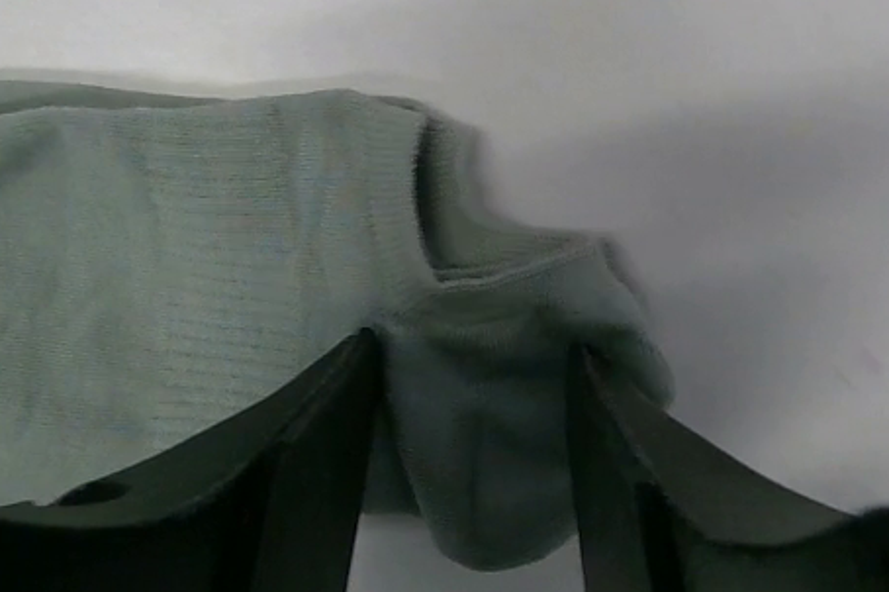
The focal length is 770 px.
**Question:** the grey sock at pixel (151, 300) less than 8cm from the end effector fingertips
**Answer:** Yes.

